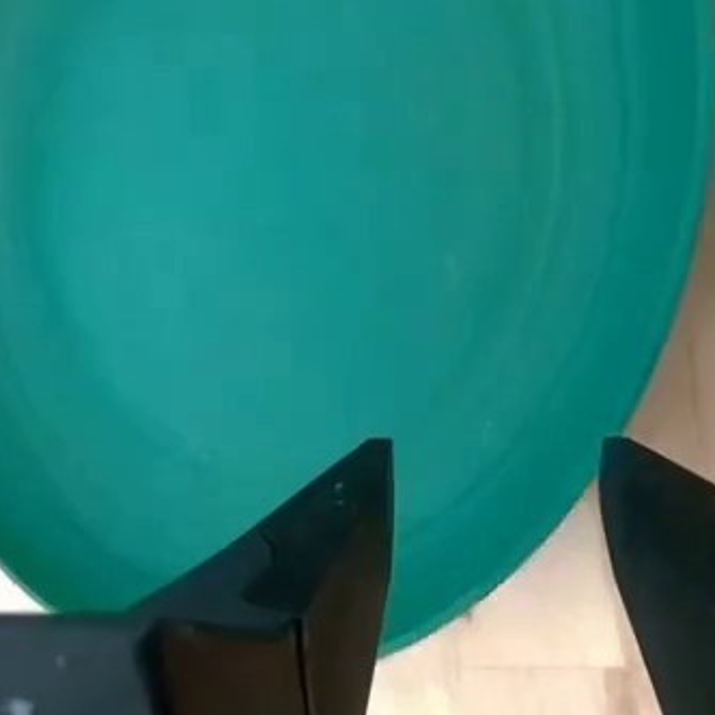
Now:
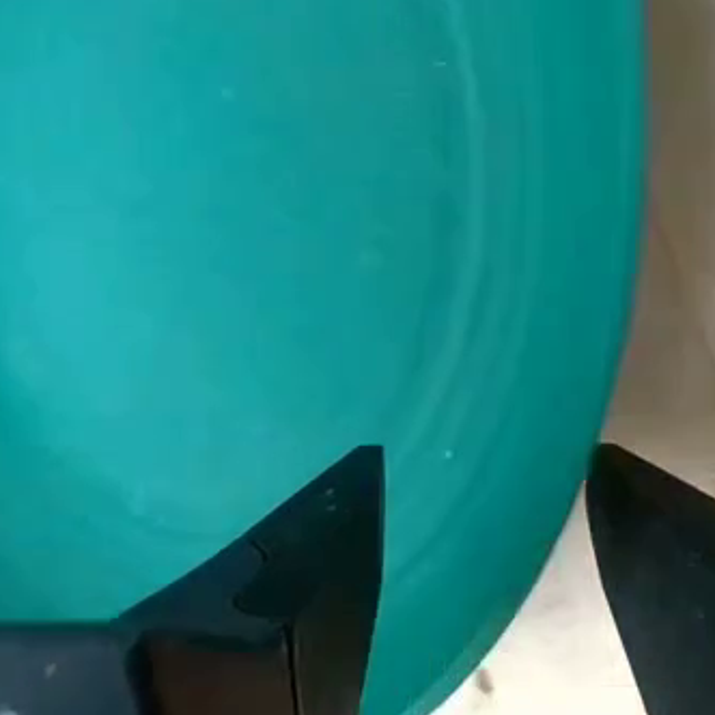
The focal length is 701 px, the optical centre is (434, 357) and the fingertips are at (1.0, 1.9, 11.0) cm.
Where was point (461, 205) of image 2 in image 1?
[534, 227]
